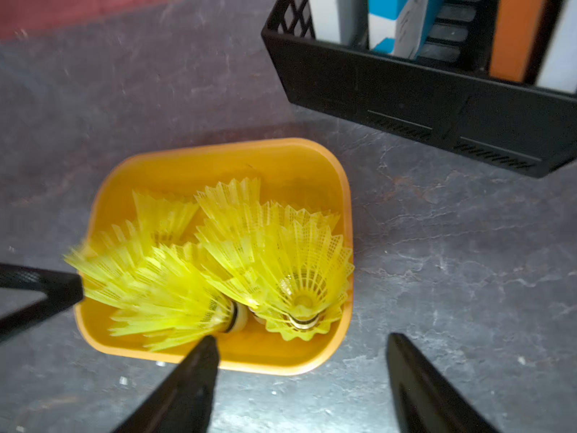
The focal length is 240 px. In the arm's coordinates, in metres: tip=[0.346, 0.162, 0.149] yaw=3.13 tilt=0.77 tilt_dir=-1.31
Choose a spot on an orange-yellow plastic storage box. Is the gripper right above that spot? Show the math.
Orange-yellow plastic storage box: pixel (300, 172)
Going straight down, the gripper lands at: (329, 323)
Gap right in the image ~ -0.031 m
Gap up in the image ~ 0.120 m
Image right, in the arm's axes = (cos(yaw), sin(yaw)) = (cos(3.13), sin(3.13)) = (-1.000, 0.012)
Image up, in the arm's axes = (-sin(yaw), cos(yaw)) = (-0.012, -1.000)
Move = gap right * image right + gap up * image up = -0.031 * (-1.000, 0.012) + 0.120 * (-0.012, -1.000) = (0.030, -0.120) m
New position = tip + move = (0.346, 0.162) + (0.030, -0.120) = (0.376, 0.042) m
Distance to move = sqrt(0.030**2 + (-0.120)**2) = 0.124 m
Lined up (within 0.02 m)? 0.124 >= 0.02, so no
